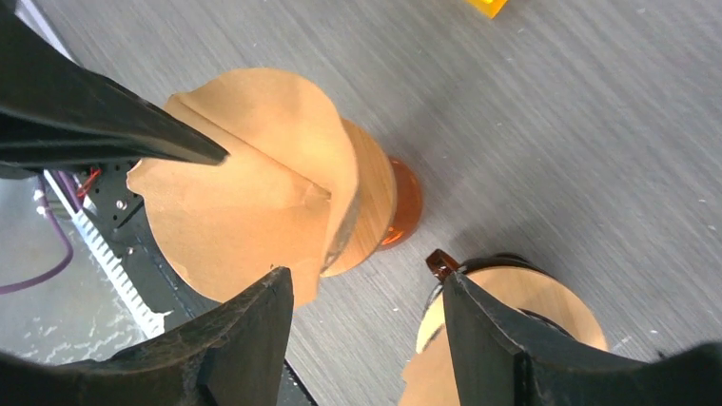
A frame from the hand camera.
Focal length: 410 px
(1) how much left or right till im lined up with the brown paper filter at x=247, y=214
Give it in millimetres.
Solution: Should be 59 millimetres left.
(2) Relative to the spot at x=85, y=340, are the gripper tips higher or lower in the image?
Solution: In the image, the gripper tips appear higher than the spot at x=85, y=340.
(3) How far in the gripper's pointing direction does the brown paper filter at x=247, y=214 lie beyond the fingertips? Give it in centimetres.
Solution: Something like 5.2 centimetres.
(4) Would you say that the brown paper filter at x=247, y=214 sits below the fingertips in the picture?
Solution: No.
